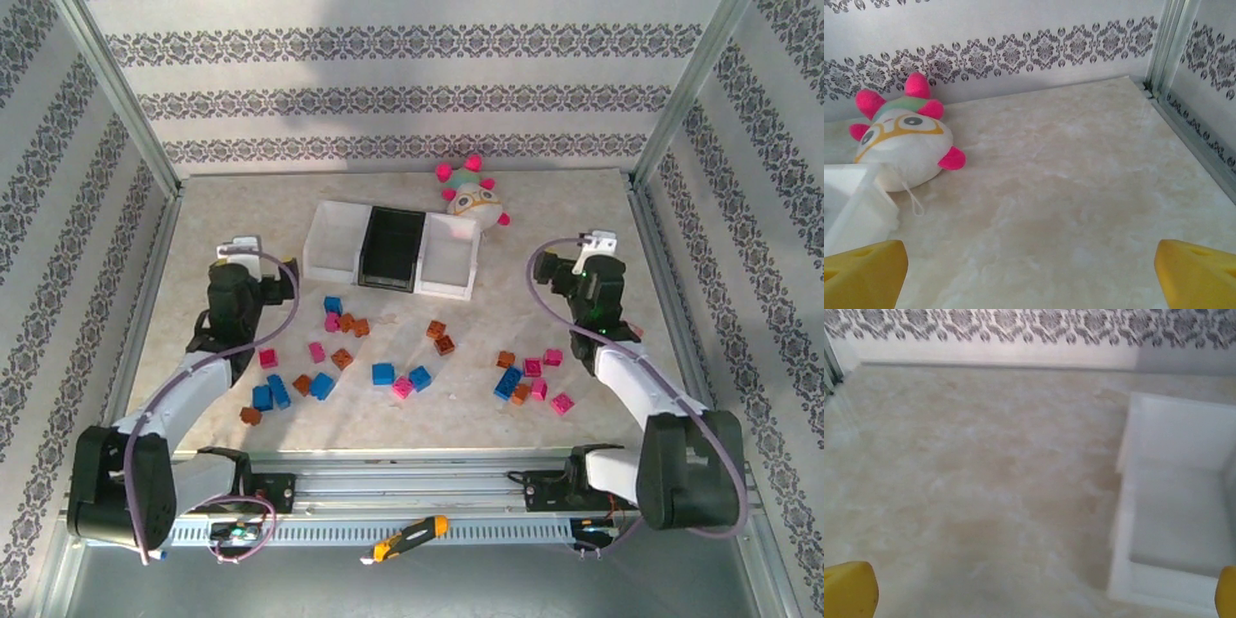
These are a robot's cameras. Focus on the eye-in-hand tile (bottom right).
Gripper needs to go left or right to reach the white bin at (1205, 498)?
right

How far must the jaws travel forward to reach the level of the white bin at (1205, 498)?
0.215 m

